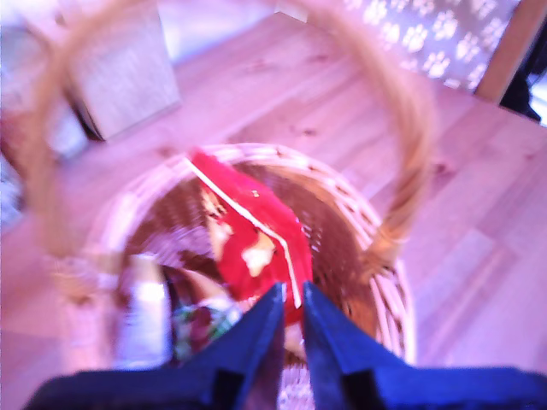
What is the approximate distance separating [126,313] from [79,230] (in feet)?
0.706

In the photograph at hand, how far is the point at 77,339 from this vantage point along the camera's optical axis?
189mm

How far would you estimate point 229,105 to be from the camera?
20.16 inches

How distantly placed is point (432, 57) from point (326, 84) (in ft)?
0.486

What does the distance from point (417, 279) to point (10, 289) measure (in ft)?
1.188

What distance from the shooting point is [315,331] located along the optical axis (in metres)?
0.100

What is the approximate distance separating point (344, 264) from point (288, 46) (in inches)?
17.46

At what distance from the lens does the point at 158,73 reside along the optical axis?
18.37 inches

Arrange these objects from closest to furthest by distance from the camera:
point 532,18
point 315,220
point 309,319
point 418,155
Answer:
point 309,319
point 418,155
point 315,220
point 532,18

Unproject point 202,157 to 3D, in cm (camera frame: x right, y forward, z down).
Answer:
(-4.9, 24.5, -3.3)

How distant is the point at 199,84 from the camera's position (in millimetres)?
547

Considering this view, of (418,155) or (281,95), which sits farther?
(281,95)

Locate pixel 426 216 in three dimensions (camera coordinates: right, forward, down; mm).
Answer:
(146, 386, 7)

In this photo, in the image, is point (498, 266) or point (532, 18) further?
point (532, 18)

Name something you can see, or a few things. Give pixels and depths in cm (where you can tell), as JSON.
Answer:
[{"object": "basket", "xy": [376, 283], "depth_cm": 22.4}, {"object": "red-and-white bag", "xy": [257, 225]}]

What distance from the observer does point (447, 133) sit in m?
0.466

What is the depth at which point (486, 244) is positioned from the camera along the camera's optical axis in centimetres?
36.2

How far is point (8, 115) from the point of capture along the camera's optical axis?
377mm
